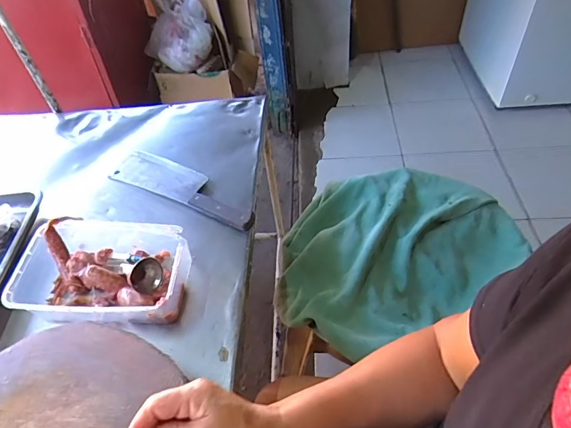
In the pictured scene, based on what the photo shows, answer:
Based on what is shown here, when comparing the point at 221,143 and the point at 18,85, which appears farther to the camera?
the point at 18,85

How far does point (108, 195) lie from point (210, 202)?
8.92 inches

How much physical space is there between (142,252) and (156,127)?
1.216 ft

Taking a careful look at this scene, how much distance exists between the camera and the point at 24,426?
1.515 ft

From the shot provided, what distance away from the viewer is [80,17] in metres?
1.428

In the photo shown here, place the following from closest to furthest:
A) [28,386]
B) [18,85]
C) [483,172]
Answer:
[28,386] → [18,85] → [483,172]

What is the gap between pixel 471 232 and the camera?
2.598 feet

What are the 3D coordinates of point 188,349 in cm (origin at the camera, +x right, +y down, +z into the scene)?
(-14.0, 19.6, 60.1)

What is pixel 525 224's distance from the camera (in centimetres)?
146.0

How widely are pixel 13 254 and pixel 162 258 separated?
0.252 metres

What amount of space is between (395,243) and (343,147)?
3.384 feet

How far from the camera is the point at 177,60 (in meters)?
1.689

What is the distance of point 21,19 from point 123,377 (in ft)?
4.458

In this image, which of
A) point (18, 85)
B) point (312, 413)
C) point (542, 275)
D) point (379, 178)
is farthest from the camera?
point (18, 85)

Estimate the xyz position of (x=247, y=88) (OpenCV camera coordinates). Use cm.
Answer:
(-17.2, -56.4, 186.4)

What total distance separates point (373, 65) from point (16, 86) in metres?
1.483

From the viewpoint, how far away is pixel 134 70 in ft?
5.787

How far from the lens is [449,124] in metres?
1.805

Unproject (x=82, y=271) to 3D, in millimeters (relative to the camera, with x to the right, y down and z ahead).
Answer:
(-318, 91, 652)

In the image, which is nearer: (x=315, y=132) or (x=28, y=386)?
(x=28, y=386)

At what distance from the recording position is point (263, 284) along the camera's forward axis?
133.4 cm

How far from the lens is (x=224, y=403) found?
36.8cm

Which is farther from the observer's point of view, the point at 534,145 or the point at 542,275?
the point at 534,145
